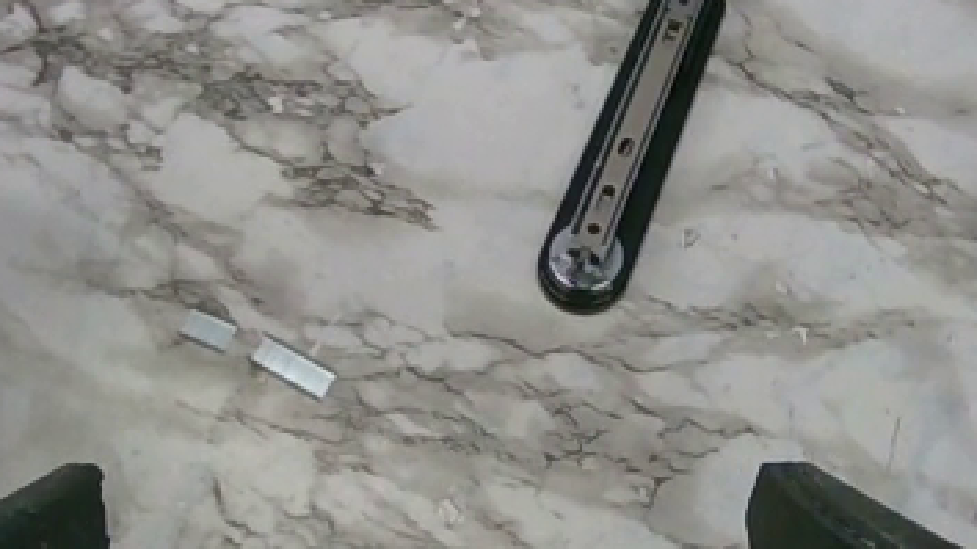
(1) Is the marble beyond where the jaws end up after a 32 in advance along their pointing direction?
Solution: nope
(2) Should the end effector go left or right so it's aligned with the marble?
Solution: Left, as far as I can tell.
